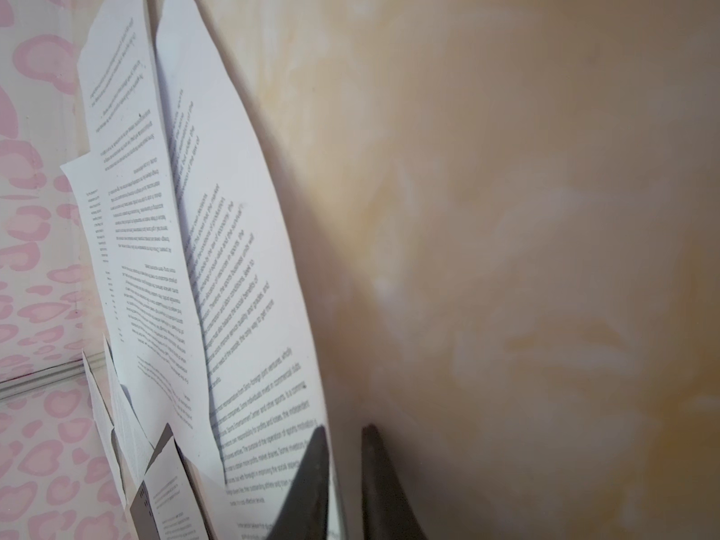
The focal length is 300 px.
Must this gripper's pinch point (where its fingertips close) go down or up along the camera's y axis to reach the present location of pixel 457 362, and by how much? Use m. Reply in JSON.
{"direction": "up", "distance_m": 0.030}

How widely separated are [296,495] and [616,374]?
67 millimetres

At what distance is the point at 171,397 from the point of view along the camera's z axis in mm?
232

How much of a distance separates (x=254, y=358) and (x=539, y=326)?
115 mm

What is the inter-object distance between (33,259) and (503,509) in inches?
27.67

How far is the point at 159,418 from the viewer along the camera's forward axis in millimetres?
274

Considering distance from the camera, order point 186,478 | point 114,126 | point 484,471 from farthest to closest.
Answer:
point 186,478 > point 114,126 > point 484,471

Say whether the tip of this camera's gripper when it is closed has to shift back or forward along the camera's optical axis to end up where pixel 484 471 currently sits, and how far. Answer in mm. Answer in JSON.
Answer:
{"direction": "back", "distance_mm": 21}

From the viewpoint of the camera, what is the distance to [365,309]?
8.9cm

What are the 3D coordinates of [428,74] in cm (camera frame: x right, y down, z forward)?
(1.5, -4.0, 6.7)

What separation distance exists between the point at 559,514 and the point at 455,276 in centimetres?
5.0

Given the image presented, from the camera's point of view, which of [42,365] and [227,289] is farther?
[42,365]

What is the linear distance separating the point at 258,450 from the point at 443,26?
0.171 metres

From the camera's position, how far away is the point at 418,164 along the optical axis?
0.235 feet

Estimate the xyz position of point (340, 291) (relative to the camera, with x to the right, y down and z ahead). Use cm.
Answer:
(-0.6, 0.6, 9.5)

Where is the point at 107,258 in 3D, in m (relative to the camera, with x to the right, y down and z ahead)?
(-0.267, -0.011, 0.305)

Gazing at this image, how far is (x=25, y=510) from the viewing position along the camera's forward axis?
621mm

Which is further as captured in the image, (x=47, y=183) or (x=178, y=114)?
(x=47, y=183)

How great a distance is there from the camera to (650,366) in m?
0.052

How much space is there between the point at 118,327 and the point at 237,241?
306 millimetres

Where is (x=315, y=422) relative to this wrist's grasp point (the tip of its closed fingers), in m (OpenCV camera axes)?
(-0.011, 0.003, 0.020)

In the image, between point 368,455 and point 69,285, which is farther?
point 69,285

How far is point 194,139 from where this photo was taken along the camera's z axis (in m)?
0.141

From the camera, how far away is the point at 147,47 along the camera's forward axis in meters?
0.156

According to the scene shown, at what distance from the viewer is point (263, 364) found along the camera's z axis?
0.431ft

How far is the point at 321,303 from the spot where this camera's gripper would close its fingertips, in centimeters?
4.2

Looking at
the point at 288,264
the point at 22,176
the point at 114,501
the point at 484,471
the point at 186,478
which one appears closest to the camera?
the point at 484,471
